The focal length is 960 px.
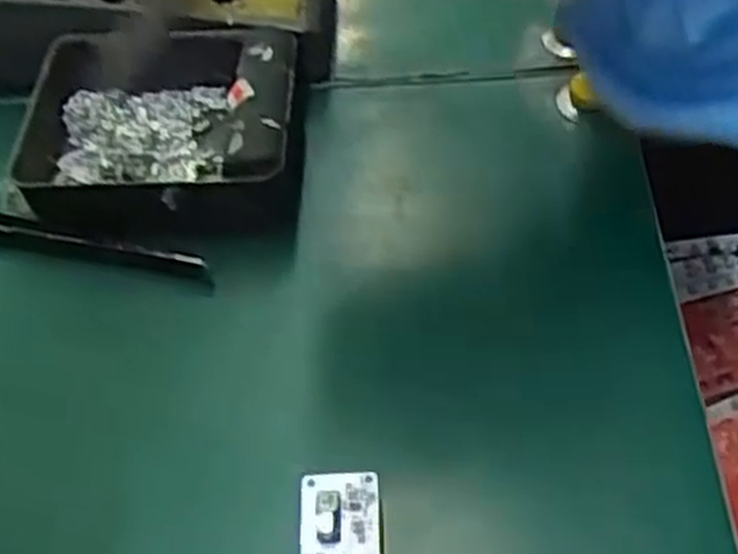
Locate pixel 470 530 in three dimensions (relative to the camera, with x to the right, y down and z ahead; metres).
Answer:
(0.049, 0.121, 0.461)

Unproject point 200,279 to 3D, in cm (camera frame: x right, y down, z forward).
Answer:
(-5.7, 0.1, 33.5)

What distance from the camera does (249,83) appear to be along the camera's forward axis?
0.35 metres

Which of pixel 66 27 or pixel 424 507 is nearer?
pixel 66 27

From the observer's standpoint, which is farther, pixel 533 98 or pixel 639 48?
pixel 533 98

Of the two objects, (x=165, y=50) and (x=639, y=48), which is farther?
(x=165, y=50)

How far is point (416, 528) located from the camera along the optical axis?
18.14 inches

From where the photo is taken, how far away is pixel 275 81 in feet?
1.14

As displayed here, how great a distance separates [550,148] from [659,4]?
0.12m

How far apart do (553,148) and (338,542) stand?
0.20 metres

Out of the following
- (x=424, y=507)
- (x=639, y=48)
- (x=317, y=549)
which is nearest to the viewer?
(x=317, y=549)

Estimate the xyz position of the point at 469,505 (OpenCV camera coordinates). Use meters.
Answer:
(0.048, 0.109, 0.460)

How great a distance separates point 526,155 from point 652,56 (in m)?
0.11

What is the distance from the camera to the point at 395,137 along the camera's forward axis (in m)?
0.40

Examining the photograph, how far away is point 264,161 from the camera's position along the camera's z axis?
322mm

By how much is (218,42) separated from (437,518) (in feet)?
0.79

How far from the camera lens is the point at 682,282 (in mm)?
1168

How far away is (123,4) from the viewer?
378mm

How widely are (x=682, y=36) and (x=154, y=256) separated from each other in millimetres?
187

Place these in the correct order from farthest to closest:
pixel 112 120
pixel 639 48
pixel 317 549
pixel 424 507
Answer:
pixel 424 507, pixel 112 120, pixel 639 48, pixel 317 549

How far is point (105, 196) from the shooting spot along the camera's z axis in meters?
0.34

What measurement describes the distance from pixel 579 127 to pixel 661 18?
9.7 cm

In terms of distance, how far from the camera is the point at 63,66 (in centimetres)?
38.8
